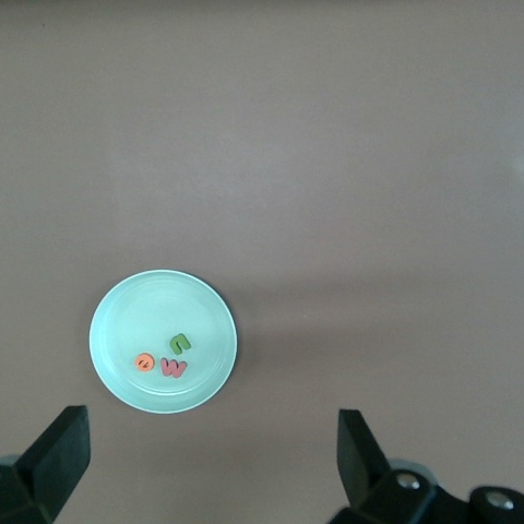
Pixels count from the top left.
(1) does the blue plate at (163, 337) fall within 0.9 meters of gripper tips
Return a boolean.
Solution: true
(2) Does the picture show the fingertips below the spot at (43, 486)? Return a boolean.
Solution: false
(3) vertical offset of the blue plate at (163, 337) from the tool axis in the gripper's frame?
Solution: 0.092 meters down
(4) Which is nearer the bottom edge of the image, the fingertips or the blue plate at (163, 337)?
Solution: the fingertips
